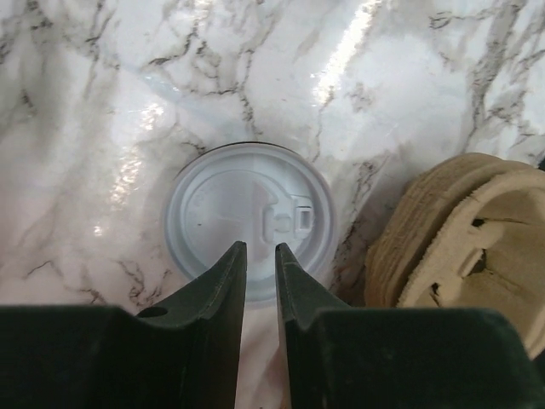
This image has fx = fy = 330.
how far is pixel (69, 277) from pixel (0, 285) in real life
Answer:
about 0.034 meters
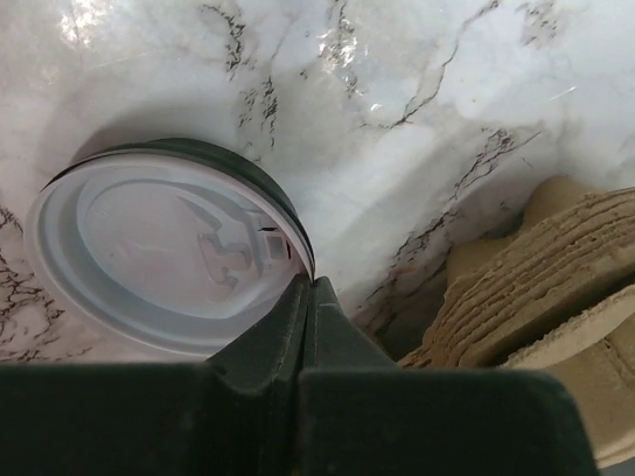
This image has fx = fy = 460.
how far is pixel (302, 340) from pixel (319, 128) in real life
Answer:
about 0.083 meters
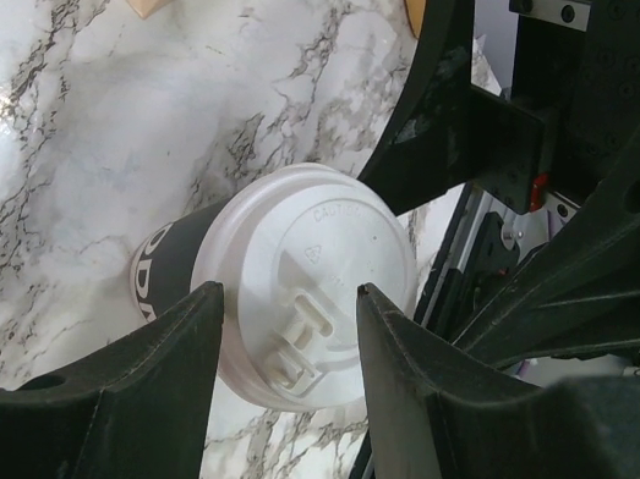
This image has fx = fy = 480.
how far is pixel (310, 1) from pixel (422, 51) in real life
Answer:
about 0.177 meters
